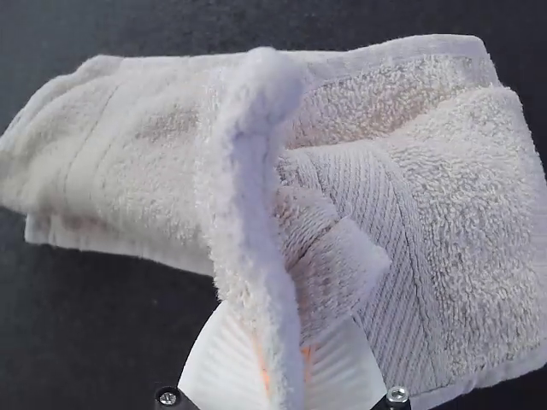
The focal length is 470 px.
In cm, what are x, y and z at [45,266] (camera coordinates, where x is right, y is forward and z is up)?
(-13.9, 24.7, -3.0)

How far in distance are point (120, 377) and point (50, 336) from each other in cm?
5.9

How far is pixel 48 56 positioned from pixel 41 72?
14mm

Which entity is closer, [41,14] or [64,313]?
[64,313]

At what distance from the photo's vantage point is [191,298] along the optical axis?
210 millimetres

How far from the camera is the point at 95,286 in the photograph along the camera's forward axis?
23.1cm

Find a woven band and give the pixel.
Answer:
(410,256)

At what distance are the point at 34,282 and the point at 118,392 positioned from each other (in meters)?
0.09

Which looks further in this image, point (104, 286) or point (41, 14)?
point (41, 14)

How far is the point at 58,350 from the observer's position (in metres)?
0.23

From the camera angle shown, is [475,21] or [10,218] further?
[10,218]

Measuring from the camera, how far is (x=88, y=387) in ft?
0.72

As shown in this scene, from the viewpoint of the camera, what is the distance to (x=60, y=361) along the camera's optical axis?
0.757ft

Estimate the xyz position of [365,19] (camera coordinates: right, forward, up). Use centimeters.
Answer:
(4.3, 21.3, 9.8)

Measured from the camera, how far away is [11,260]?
0.26 m

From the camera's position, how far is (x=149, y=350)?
21.2 cm

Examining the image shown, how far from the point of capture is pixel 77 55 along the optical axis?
0.28 m

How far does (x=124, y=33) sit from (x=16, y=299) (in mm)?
186
